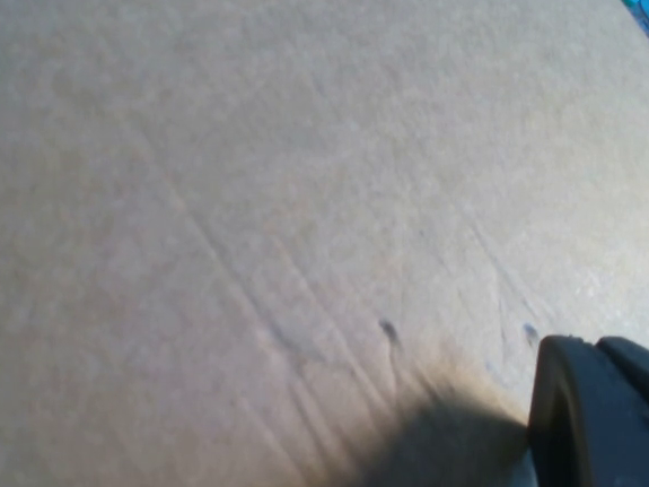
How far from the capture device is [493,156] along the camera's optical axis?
0.513 feet

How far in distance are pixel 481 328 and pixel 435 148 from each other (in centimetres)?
4.0

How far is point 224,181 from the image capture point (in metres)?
0.108

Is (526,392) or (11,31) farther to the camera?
(526,392)

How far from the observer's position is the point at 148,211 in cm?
9.7

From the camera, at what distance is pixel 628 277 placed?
0.168m

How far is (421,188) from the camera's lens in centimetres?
13.6

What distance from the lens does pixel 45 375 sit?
8.0 cm

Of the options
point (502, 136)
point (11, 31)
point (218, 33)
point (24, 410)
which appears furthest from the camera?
point (502, 136)

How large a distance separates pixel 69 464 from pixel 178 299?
1.00 inches

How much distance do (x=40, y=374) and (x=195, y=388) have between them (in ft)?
0.064

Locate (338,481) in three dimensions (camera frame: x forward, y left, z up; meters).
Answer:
(0.096, -0.002, -0.033)

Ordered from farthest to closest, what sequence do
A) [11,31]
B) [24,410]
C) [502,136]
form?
[502,136], [11,31], [24,410]

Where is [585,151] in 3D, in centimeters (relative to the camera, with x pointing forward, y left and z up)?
(18.3, -6.9, 2.4)

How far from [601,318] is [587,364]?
0.055 m

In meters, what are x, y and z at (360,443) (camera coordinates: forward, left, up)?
(0.101, -0.005, -0.030)

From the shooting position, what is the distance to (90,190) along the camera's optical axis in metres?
0.094

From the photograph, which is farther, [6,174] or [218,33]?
[218,33]

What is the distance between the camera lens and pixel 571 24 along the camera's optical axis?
21.4 centimetres

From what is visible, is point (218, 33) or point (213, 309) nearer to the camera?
point (213, 309)

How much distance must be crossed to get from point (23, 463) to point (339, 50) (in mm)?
98

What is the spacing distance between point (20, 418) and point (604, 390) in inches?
2.93

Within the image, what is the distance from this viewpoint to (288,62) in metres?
0.129
